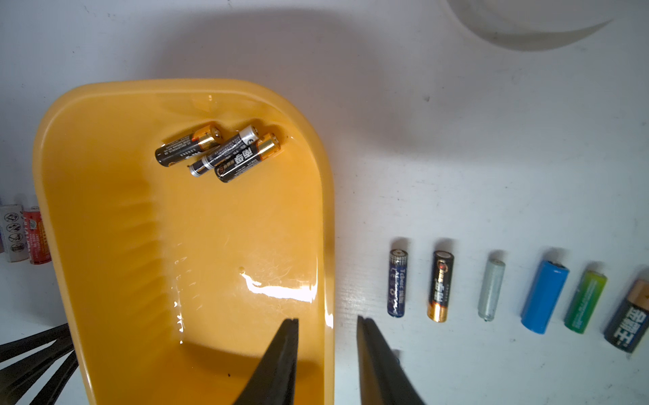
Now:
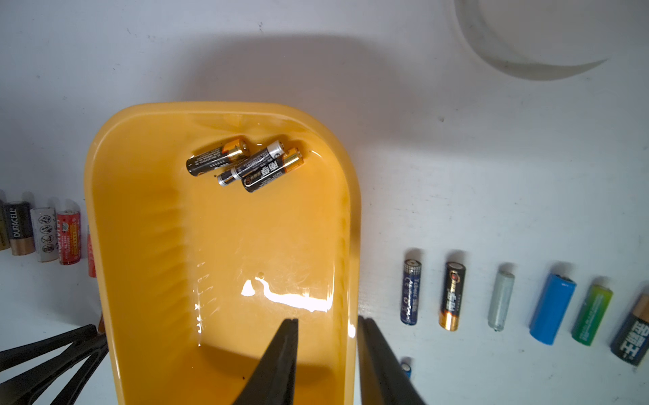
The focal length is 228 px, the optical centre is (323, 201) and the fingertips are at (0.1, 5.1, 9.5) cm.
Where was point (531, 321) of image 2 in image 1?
[523, 310]
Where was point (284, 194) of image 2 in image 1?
[261, 183]
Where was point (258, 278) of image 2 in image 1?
[239, 273]
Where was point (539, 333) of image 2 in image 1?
[531, 322]
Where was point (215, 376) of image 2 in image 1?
[200, 374]
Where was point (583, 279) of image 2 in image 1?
[576, 265]
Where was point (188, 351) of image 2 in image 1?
[169, 349]
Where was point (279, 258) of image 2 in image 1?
[259, 251]
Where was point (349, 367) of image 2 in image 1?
[327, 359]
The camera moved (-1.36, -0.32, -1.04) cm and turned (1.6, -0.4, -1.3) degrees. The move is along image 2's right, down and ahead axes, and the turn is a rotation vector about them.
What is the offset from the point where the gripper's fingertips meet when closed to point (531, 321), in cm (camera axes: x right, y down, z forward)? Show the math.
In image 1: (523, 310)
Lens distortion: small
With the camera's turn undone = (523, 310) rotated by (-1.6, 0.4, 1.3) degrees = (526, 323)
Disparity in x = 526 − 531 = -5 px, too small to triangulate
Depth ≈ 18.0 cm
Right of the camera ≈ 16.5 cm
Down from the camera ≈ 8.9 cm
Offset = (right, down, depth) − fingertips = (16.5, 8.9, 18.0) − (0.1, 5.1, 9.5) = (16.4, 3.8, 8.5) cm
Between the fingers? no
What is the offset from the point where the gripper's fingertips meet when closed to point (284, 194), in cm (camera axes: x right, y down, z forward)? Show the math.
In image 1: (261, 183)
Lens distortion: small
With the camera's turn undone = (261, 183) rotated by (-1.6, 0.4, 1.3) degrees = (263, 188)
Disparity in x = 263 − 284 = -21 px
Pixels from centre = 263 − 323 = -60 px
Depth = (focal length × move right − pixels from centre × move ahead) / disparity = (228 × (-1.36) − (-60) × (-1.04)) / (-21) = (-310.08 − 62.4) / (-21) = -372.48 / (-21) = 17.7 cm
Right of the camera = (x − centre x) × depth / focal length = (284 − 323) × 17.7 / 228 = -3.0 cm
Down from the camera = (y − centre y) × depth / focal length = (194 − 201) × 17.7 / 228 = -0.5 cm
Offset = (right, down, depth) − fingertips = (-3.0, -0.5, 17.7) − (0.1, 5.1, 9.5) = (-3.1, -5.6, 8.2) cm
Between the fingers? no
